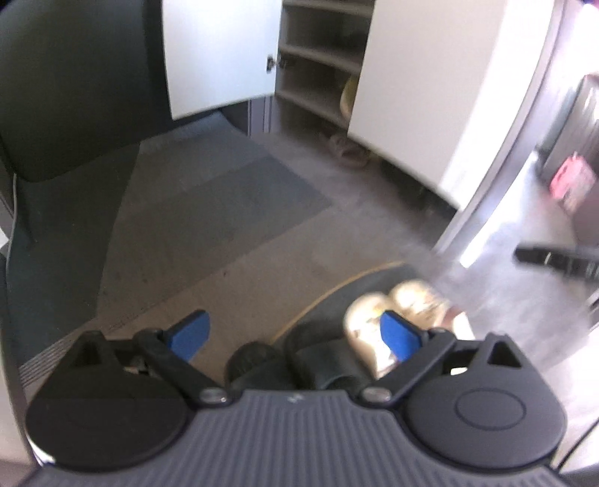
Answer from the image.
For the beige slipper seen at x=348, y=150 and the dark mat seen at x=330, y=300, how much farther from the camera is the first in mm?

341

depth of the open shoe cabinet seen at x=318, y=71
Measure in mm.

941

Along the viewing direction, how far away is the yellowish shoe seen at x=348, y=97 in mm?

704

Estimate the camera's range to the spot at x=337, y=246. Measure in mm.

701

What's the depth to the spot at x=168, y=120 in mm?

903

